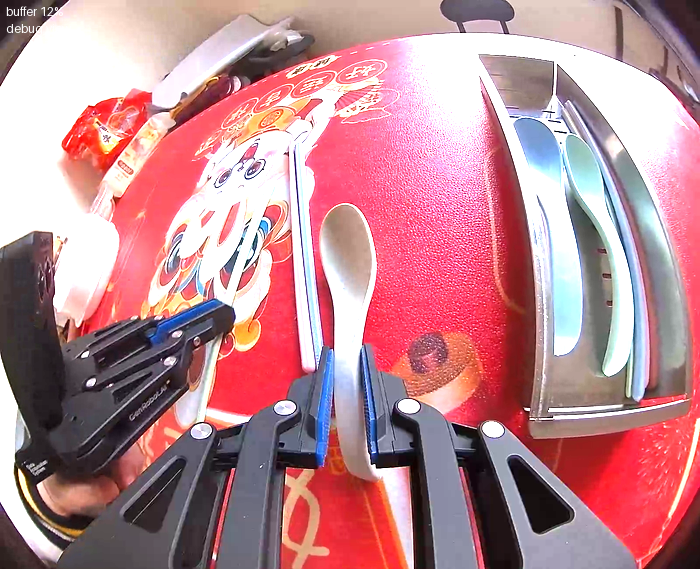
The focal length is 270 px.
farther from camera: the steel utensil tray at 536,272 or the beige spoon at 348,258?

My answer is the beige spoon.

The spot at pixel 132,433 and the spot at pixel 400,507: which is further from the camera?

That's the spot at pixel 400,507.

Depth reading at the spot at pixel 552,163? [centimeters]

11.1 cm from the camera.

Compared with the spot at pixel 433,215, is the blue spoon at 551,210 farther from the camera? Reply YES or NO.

NO

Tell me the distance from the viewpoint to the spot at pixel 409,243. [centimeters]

It's 15.3 cm away.

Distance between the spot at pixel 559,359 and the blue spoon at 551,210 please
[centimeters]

Close to 7.3 cm.

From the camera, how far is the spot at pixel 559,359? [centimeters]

Roughly 9.7 cm from the viewpoint.

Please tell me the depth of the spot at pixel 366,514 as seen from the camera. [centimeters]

10.4 cm, roughly.

